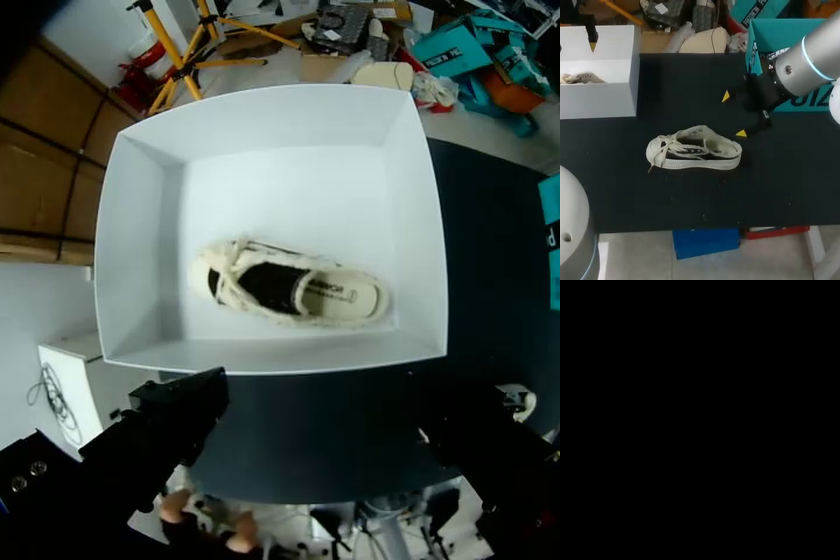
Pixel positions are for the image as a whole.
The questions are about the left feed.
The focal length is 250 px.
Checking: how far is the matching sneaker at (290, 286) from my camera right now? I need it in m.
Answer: It's roughly 0.275 metres from the lens.
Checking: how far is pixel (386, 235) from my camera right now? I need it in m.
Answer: It's roughly 0.328 metres from the lens.
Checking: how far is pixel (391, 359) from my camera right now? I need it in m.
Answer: It's roughly 0.200 metres from the lens.
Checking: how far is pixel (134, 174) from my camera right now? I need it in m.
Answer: It's roughly 0.296 metres from the lens.
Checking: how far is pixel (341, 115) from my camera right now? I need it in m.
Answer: It's roughly 0.260 metres from the lens.
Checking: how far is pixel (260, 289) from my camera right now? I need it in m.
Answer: It's roughly 0.288 metres from the lens.
